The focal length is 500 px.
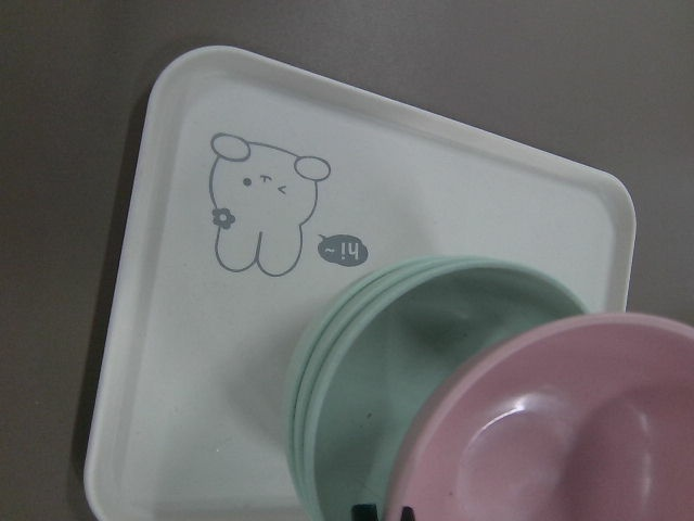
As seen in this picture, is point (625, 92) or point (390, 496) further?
point (625, 92)

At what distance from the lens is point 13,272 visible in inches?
8.04

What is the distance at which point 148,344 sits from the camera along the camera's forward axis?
0.734 feet

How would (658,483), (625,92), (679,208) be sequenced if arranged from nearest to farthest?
(658,483)
(625,92)
(679,208)

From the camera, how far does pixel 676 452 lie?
0.197 metres

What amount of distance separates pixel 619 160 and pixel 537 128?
0.076 metres

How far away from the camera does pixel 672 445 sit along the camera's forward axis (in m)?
0.197

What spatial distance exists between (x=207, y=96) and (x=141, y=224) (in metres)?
0.066

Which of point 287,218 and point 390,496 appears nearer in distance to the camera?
point 390,496

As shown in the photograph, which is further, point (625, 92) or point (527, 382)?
point (625, 92)

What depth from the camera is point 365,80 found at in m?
0.266

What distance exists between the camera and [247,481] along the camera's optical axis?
24.4cm

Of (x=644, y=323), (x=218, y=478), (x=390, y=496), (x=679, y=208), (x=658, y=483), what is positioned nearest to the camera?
(x=390, y=496)

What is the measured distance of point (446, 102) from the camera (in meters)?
0.286

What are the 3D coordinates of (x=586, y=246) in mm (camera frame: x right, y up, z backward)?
(158, 10, -332)

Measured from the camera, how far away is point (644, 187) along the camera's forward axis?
1.171ft

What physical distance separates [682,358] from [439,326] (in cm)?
10.4

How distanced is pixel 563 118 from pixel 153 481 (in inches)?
12.25

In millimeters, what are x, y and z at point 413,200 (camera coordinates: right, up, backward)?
(37, 34, -278)

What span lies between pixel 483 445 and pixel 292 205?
0.139 m

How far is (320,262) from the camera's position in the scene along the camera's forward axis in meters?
0.256

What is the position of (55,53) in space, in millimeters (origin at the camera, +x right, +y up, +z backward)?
(-121, 87, -208)
